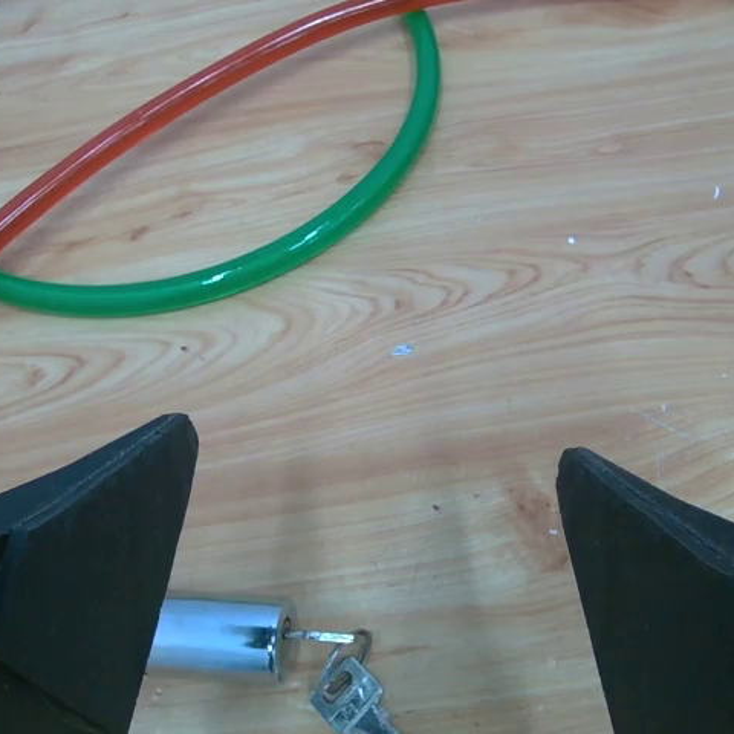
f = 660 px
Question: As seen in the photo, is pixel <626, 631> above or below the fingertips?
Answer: below

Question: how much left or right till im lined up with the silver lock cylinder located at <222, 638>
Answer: left by 40 millimeters

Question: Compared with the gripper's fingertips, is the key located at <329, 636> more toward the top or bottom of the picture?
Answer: bottom

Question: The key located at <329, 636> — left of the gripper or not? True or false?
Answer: true

